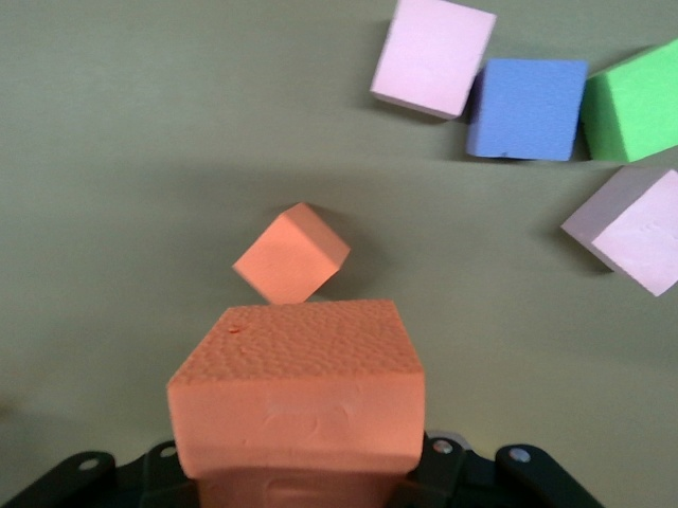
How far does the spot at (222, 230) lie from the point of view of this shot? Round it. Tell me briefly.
That's 0.37 metres.

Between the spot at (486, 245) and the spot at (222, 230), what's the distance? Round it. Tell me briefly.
Somewhere around 0.23 metres.

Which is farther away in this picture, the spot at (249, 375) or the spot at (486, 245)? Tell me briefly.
I'd go with the spot at (486, 245).

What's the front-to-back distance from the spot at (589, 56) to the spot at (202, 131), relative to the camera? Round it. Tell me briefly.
The gap is 0.06 metres.

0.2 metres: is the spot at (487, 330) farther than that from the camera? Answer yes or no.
Yes

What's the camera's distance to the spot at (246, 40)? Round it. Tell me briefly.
Roughly 0.32 metres.

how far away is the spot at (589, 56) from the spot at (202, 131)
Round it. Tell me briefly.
Approximately 0.31 metres.

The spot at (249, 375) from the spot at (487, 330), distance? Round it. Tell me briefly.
Just about 0.30 metres.

